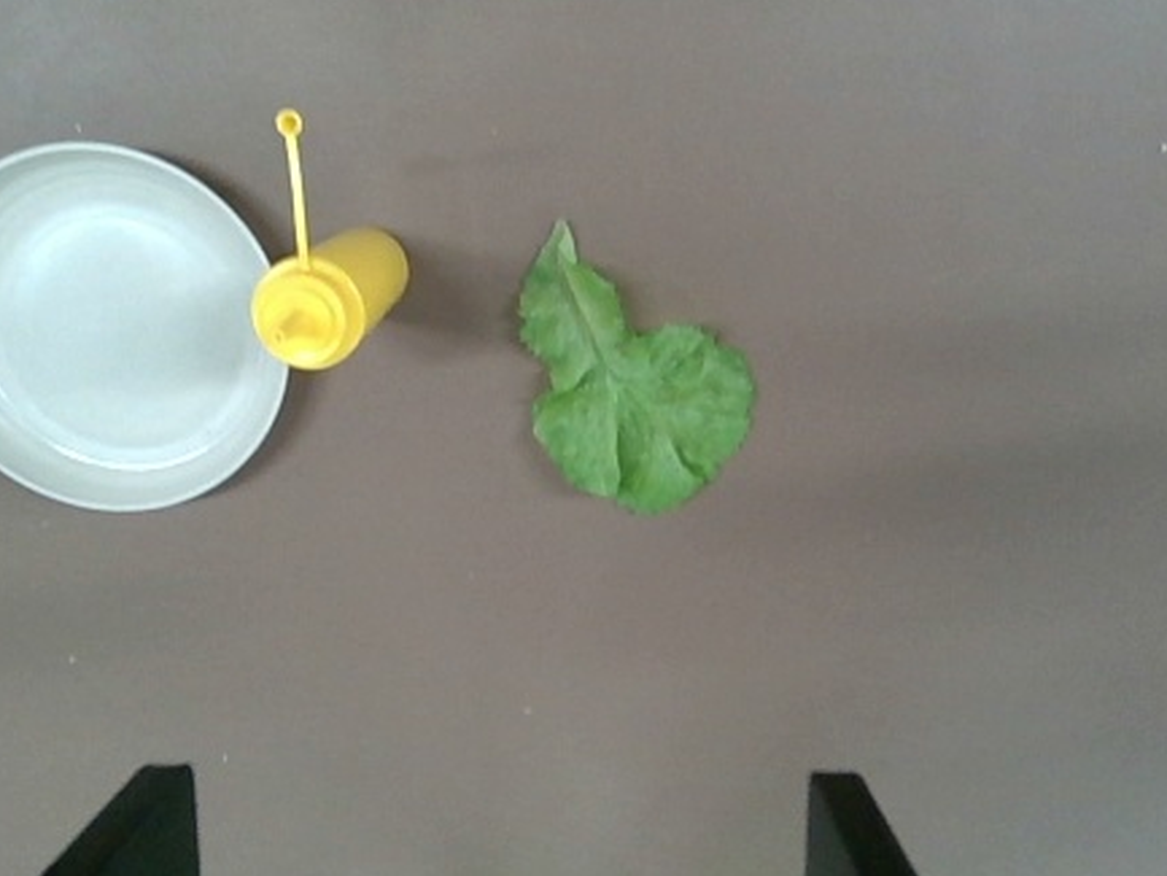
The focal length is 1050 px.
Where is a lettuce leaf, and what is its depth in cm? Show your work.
Position in the image: (632, 394)
Endpoints: (519, 316), (720, 465)
Span in pixels = √((720 - 519)² + (465 - 316)²) = 250 px
Physical span ≈ 14.2 cm
Distance from the camera = focal length × physical span / span in pixels = 1050 × 14.2 / 250 = 59.6 cm
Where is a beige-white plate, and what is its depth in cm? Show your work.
Position in the image: (98, 327)
Endpoints: (99, 144), (99, 510)
Span in pixels = 510 - 144 = 366 px
Physical span ≈ 20.1 cm
Distance from the camera = focal length × physical span / span in pixels = 1050 × 20.1 / 366 = 57.7 cm
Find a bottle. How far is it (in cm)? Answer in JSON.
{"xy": [324, 295], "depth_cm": 41.4}
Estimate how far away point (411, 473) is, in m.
0.60
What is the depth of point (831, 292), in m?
0.57
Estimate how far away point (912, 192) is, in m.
0.56
